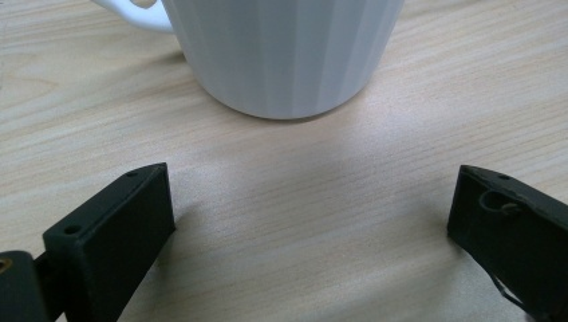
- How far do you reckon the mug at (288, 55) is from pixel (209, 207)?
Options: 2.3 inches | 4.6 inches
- 2.3 inches
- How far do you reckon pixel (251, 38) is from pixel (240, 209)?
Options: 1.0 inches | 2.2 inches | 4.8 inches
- 2.2 inches
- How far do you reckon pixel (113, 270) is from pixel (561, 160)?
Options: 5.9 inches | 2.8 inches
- 5.9 inches
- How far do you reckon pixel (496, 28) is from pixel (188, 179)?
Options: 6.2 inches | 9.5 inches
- 6.2 inches
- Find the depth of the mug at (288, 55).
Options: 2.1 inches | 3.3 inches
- 3.3 inches
